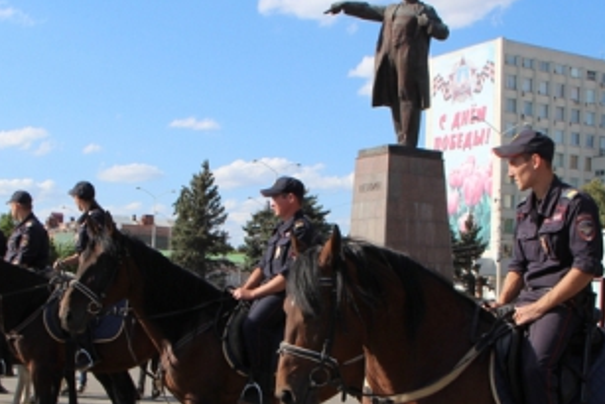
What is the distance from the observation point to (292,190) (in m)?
7.00

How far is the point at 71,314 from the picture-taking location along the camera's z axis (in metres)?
7.13

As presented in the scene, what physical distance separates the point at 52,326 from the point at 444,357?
518 cm

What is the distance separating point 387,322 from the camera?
183 inches

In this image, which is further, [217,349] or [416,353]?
[217,349]

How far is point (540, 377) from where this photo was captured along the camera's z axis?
15.1 feet

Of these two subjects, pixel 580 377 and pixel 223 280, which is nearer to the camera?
pixel 580 377

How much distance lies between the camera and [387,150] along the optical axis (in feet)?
59.1

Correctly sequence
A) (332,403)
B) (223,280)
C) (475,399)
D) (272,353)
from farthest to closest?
(332,403), (223,280), (272,353), (475,399)

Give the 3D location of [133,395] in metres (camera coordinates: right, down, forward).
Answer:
(-1.91, 2.17, 10.07)

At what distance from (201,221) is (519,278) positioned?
67.4 metres

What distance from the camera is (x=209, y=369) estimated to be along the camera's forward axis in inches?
280

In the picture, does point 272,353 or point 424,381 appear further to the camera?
point 272,353

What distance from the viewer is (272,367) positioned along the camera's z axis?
691 centimetres

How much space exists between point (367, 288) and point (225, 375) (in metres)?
2.87

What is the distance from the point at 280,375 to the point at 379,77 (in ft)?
48.9

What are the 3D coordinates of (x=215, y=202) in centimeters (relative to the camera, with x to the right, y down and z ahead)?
(-699, 4, 7351)

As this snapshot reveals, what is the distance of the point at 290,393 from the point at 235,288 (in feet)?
12.4

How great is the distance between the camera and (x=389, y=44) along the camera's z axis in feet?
61.3

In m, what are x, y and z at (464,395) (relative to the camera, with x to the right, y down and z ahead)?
(0.80, 0.96, 4.52)

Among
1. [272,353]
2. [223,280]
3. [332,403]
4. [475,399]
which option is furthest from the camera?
[332,403]

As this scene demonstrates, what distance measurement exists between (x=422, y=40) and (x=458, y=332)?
47.5 feet

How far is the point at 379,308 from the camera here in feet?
15.2
